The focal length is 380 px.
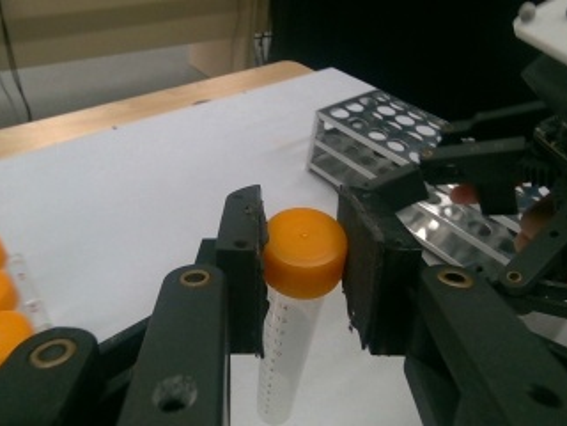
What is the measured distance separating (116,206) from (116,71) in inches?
82.36

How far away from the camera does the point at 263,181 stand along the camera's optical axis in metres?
0.40

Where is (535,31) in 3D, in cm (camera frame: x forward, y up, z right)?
(15.7, 7.2, 9.9)

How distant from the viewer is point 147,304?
0.28m

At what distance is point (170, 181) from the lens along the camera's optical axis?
38.4 centimetres

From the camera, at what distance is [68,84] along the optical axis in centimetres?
193.2

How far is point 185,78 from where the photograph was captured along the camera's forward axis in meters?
2.15

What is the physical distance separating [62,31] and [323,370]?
4.946 feet

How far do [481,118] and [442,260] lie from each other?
16.7 cm

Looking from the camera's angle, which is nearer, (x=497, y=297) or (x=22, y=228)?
(x=497, y=297)

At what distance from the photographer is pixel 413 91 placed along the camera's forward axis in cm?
111.5

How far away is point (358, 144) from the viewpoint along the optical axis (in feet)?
1.29

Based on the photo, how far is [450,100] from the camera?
1032 millimetres

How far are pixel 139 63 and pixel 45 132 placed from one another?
2.04 meters

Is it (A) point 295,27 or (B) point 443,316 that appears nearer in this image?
(B) point 443,316

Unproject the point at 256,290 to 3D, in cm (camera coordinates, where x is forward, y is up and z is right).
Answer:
(8.1, -1.6, -0.6)

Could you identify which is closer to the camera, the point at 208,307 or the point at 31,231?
the point at 208,307

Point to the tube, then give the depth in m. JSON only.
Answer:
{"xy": [287, 300], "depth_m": 0.105}
